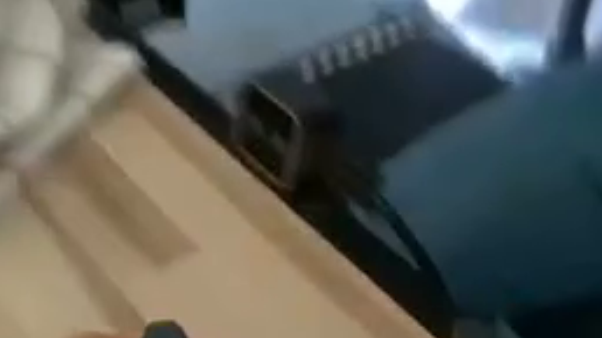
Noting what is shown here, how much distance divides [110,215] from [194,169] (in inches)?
2.15

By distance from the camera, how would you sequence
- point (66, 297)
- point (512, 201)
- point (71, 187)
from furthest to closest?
1. point (512, 201)
2. point (71, 187)
3. point (66, 297)

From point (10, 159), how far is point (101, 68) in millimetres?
81

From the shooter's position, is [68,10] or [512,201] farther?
[512,201]

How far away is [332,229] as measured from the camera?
0.374 m

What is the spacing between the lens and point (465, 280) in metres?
0.812

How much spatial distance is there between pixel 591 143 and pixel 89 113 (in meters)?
0.533

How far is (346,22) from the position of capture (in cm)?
236.5

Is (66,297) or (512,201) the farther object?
(512,201)

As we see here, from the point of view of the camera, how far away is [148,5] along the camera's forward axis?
820 millimetres

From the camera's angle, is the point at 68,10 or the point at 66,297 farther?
the point at 68,10

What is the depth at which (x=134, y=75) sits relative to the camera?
1.497ft

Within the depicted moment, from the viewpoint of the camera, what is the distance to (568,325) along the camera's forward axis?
2.682 feet

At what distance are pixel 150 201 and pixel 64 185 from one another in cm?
4.6

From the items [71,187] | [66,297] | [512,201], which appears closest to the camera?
[66,297]

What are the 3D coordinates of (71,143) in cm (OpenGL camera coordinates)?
(-12.6, 1.4, -40.8)

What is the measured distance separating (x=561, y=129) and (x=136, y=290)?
1.862ft

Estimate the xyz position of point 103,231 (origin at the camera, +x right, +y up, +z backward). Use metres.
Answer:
(-0.097, -0.031, -0.362)

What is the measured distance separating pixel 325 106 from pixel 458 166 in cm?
46.5

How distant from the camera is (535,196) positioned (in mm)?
776

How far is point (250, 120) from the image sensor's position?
38.3 centimetres

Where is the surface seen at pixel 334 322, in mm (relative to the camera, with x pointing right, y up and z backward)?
(14, -69, -334)

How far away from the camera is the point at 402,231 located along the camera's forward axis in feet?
1.200
